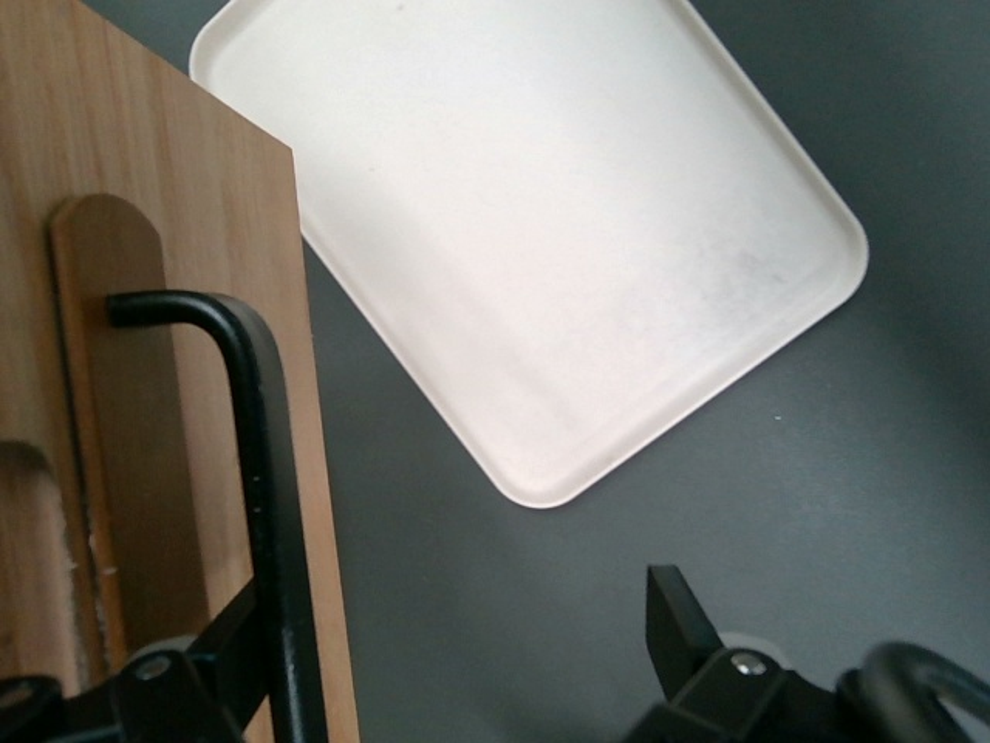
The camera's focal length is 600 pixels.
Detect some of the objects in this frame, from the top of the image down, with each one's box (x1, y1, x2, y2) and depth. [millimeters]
white plastic tray: [190, 0, 868, 508]; 374 mm
wooden box with handle: [0, 0, 357, 743]; 129 mm

